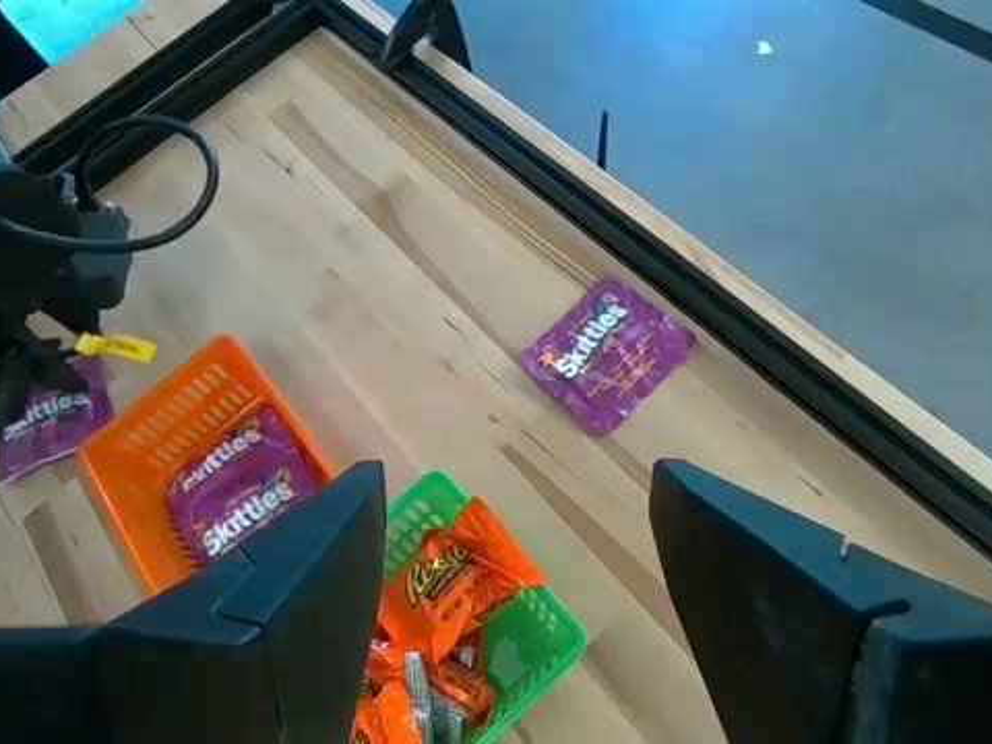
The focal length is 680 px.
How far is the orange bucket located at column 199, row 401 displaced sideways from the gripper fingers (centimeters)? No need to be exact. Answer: Left by 18 cm
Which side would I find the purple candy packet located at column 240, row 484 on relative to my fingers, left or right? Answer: Left
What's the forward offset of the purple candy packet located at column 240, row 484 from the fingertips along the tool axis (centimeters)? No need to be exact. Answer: Roughly 25 cm
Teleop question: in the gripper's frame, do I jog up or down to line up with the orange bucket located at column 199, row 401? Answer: Down
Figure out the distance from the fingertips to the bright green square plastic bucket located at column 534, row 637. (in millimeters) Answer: Roughly 257 mm
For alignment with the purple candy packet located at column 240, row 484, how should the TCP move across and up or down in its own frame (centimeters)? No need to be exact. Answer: Left by 15 cm / down by 14 cm
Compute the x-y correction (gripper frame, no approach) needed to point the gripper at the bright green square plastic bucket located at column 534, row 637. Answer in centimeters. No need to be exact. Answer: Right by 2 cm / down by 19 cm
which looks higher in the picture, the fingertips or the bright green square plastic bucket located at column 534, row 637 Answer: The fingertips
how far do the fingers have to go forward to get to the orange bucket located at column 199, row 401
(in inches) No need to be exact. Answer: Roughly 11 in
